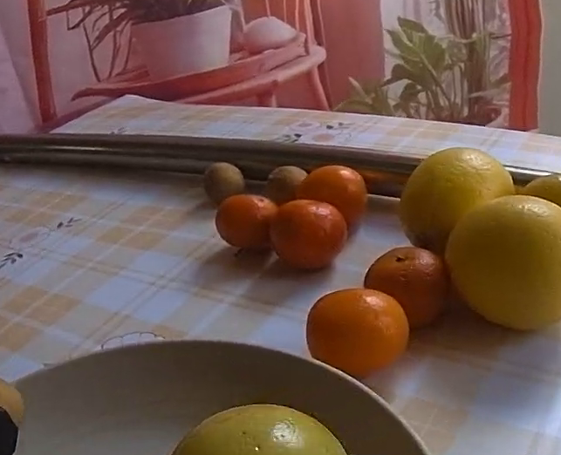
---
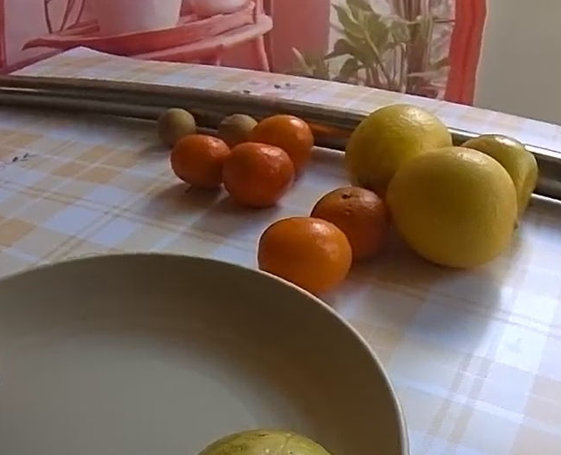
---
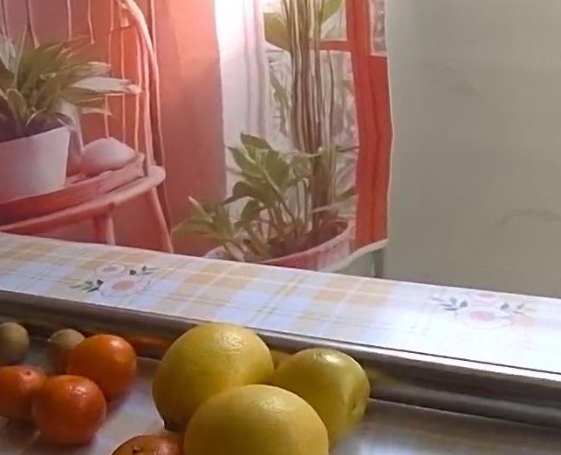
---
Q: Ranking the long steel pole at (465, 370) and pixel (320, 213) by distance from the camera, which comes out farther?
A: pixel (320, 213)
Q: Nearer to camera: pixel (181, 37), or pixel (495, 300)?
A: pixel (495, 300)
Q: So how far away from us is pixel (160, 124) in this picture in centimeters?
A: 95.4 centimetres
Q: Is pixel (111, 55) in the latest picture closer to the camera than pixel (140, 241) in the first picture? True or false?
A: false
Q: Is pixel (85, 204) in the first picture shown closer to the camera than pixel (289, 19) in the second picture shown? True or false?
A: true
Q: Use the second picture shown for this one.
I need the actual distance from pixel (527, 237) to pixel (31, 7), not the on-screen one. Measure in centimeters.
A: 69.7 centimetres
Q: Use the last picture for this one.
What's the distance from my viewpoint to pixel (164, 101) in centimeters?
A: 94.8 centimetres
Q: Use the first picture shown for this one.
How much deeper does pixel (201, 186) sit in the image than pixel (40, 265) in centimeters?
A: 6.5 centimetres
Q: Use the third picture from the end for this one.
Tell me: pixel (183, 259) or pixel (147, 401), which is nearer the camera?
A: pixel (147, 401)
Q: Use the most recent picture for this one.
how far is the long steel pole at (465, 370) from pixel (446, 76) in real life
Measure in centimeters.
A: 110.5 centimetres
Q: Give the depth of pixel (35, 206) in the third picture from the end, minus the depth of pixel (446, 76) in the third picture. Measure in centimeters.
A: -83.5 centimetres
